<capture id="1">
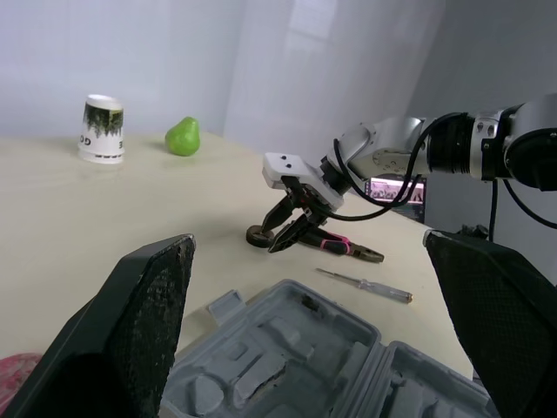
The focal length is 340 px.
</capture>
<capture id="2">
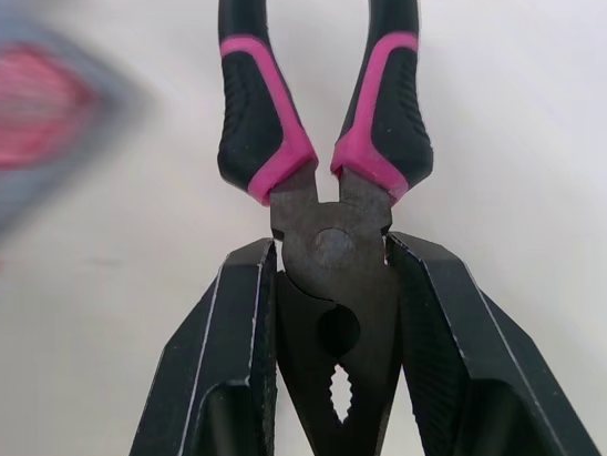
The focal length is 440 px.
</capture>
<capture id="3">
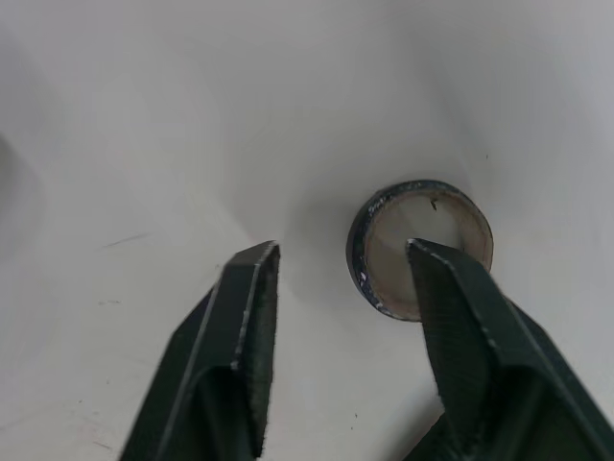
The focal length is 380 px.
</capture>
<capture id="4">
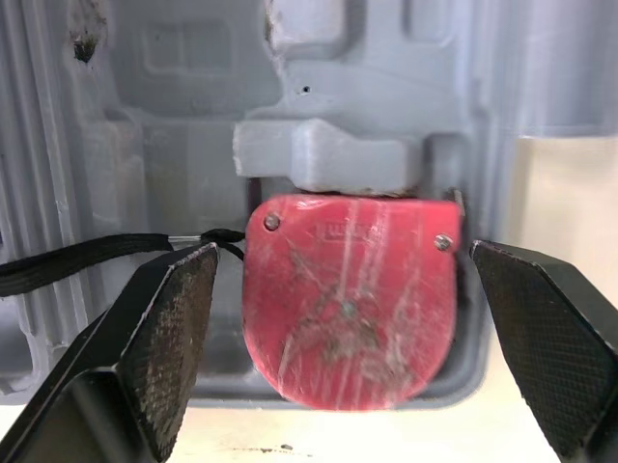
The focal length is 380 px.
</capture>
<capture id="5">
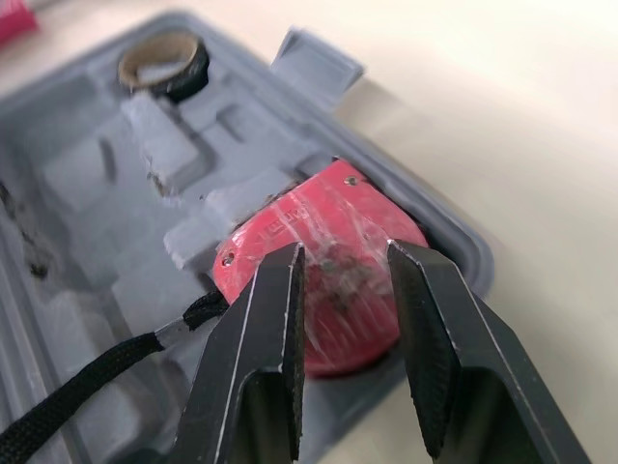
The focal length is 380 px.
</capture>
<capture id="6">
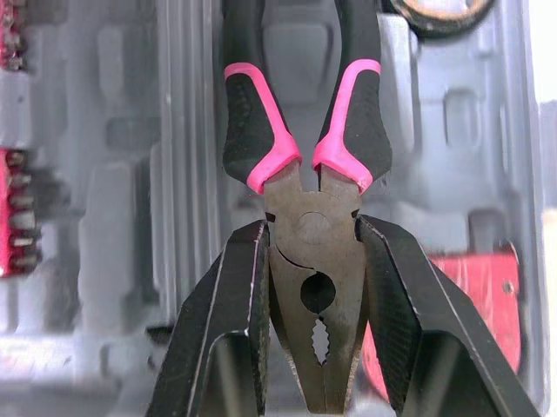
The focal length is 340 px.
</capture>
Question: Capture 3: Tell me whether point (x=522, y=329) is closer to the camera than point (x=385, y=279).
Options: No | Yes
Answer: Yes

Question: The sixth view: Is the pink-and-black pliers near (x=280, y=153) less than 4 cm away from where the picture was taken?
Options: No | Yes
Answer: No

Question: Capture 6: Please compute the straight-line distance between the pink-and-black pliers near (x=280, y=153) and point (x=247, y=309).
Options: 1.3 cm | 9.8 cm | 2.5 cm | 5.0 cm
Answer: 5.0 cm

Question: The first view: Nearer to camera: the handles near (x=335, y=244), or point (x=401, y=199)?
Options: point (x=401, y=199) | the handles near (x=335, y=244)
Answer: point (x=401, y=199)

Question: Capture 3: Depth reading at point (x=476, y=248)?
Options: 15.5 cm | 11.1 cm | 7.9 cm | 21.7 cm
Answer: 11.1 cm

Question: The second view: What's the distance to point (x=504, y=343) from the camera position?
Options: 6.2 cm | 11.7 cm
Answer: 6.2 cm

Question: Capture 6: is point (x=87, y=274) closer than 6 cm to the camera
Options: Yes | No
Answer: No

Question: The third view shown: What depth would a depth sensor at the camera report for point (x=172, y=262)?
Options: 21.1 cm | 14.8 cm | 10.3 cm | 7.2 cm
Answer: 10.3 cm

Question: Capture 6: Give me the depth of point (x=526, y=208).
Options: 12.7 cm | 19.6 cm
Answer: 12.7 cm

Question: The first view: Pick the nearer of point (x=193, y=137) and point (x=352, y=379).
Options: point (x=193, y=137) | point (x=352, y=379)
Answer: point (x=352, y=379)

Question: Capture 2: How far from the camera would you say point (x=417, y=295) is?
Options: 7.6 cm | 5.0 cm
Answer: 7.6 cm

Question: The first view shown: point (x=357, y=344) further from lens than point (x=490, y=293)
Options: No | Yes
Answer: Yes

